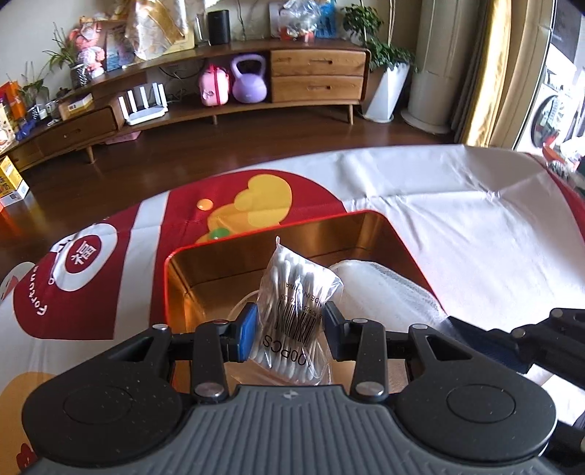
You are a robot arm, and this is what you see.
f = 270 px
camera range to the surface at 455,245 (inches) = 11.0
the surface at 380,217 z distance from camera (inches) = 8.7
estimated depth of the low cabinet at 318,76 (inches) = 47.7
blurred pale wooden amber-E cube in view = no
